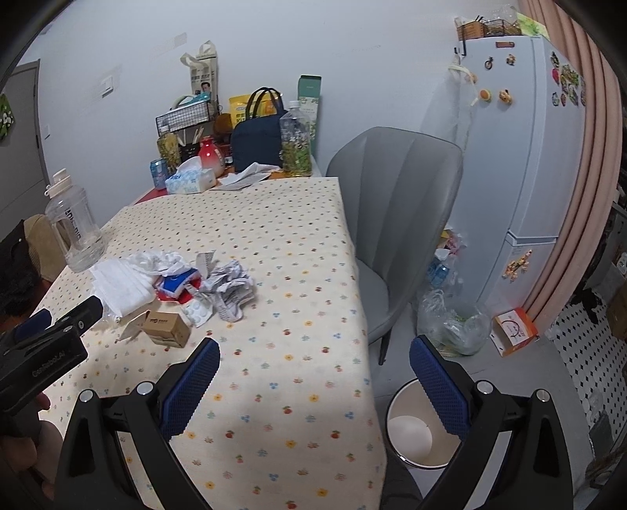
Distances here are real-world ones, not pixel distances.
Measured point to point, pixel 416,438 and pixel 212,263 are 71.8 cm apart.
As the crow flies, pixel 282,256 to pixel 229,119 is 85.1 cm.
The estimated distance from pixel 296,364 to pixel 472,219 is 112.1 cm.
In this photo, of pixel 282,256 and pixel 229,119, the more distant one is pixel 229,119.
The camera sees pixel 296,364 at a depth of 22.0 cm.
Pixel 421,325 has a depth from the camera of 100.4 cm.
